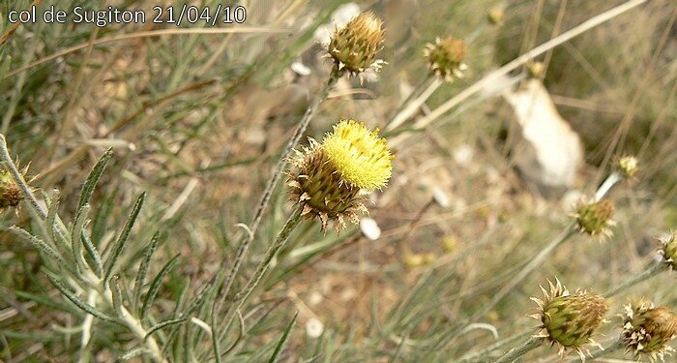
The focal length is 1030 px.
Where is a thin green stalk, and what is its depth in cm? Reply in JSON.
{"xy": [272, 188], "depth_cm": 19.6}
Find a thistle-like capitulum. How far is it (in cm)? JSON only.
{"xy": [339, 173], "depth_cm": 18.1}
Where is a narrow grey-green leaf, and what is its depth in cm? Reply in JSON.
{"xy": [123, 238], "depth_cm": 18.6}
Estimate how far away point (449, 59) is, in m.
0.269
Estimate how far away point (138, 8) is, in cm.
29.1
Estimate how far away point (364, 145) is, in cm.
18.7
